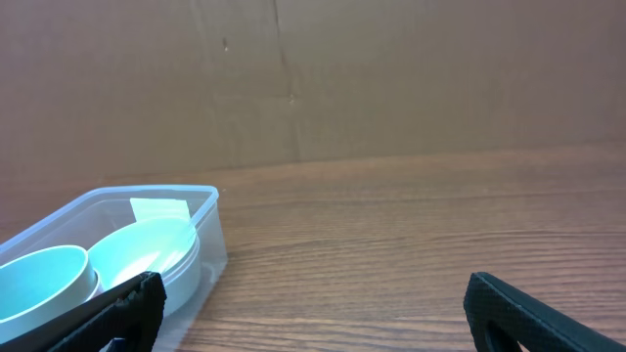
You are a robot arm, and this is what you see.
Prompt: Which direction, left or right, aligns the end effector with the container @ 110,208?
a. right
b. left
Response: b

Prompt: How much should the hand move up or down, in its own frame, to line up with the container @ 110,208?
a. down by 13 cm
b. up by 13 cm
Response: a

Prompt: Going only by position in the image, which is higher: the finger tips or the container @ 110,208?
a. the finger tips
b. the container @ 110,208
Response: b

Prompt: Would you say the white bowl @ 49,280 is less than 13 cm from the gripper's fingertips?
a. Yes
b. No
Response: b

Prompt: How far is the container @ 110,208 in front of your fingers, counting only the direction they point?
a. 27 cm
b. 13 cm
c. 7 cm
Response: a

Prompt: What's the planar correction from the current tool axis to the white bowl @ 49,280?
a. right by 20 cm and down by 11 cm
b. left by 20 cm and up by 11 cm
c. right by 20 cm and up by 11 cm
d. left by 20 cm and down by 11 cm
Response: d

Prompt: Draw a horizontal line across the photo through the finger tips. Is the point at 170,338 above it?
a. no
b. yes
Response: a

